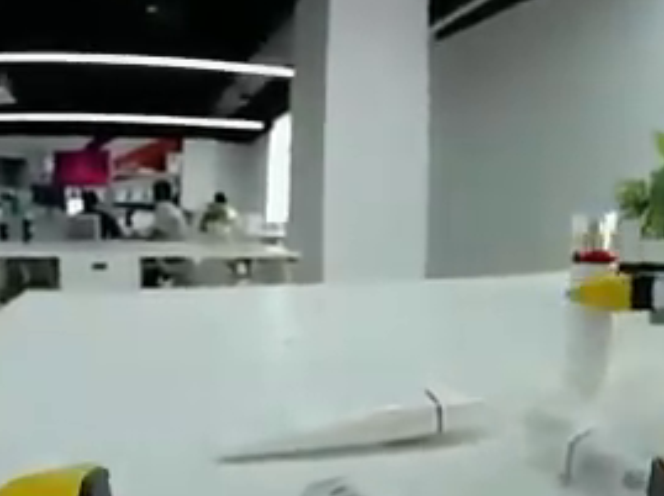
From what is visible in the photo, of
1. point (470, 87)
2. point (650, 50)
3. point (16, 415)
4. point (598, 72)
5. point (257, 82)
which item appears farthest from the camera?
point (257, 82)

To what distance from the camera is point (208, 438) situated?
35.3 centimetres

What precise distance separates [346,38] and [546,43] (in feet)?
4.145

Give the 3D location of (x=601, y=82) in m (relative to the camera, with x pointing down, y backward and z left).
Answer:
(-0.922, -2.537, -1.496)

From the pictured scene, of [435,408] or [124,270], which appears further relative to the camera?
[124,270]

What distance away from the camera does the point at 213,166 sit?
196.58 inches

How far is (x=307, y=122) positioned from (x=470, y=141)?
1181 mm

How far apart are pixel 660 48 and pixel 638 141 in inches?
20.69

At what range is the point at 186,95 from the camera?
16.757 ft

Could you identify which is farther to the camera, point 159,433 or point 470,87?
point 470,87

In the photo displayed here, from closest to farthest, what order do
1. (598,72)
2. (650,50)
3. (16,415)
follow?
(16,415)
(650,50)
(598,72)

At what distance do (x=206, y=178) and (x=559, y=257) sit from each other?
133.89 inches

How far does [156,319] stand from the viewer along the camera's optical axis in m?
0.772

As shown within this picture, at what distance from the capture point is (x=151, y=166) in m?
4.823

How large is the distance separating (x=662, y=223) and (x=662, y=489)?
112.6 cm

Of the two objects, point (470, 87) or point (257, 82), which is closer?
point (470, 87)

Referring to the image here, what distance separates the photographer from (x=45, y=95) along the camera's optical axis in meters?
4.765

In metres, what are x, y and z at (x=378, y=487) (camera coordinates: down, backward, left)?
(0.143, -0.289, -0.026)

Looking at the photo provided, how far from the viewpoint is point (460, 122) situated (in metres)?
3.673

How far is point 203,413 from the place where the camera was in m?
0.403

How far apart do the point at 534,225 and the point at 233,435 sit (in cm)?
302.3

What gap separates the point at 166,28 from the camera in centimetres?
405.3

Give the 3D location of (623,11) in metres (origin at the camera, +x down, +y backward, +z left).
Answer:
(-1.308, -2.341, -1.593)
